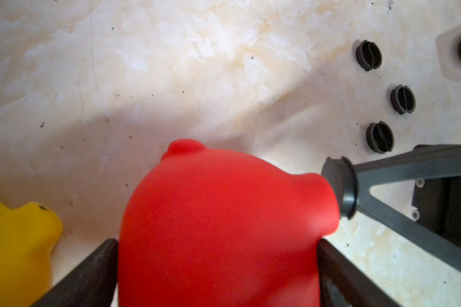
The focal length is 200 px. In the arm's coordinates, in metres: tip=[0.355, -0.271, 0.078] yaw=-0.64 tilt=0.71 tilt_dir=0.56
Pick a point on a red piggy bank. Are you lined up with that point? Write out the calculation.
Red piggy bank: at (226, 223)
Going straight down, the gripper lands at: (214, 250)
Gap right in the image ≈ -0.003 m
Gap up in the image ≈ 0.016 m
Image right, in the arm's axes = (cos(yaw), sin(yaw)) = (cos(-0.64), sin(-0.64)) = (0.802, -0.597)
Image up, in the arm's axes = (-sin(yaw), cos(yaw)) = (0.597, 0.802)
Move = gap right · image right + gap up · image up = -0.003 · (0.802, -0.597) + 0.016 · (0.597, 0.802) = (0.007, 0.015) m
Target = tip + move = (0.355, -0.271) + (0.007, 0.015) = (0.362, -0.256) m
Length of the move = √(0.007² + 0.015²) = 0.017 m
Lined up (within 0.02 m)? 0.017 < 0.02, so yes
